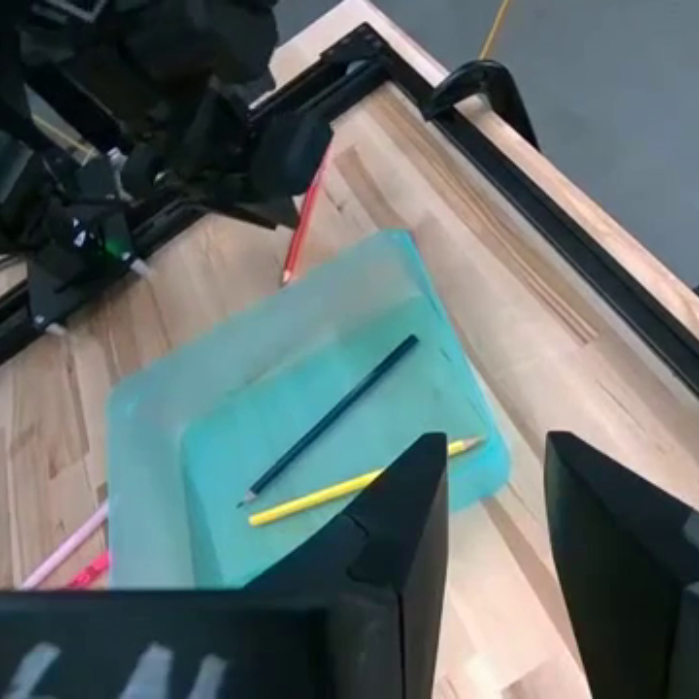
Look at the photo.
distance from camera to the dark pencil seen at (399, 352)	46.7 centimetres
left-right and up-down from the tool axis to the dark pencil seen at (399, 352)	left by 4.4 centimetres, down by 10.9 centimetres
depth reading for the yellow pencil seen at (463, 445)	41.2 centimetres
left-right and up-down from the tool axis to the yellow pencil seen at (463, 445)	right by 0.1 centimetres, down by 14.6 centimetres
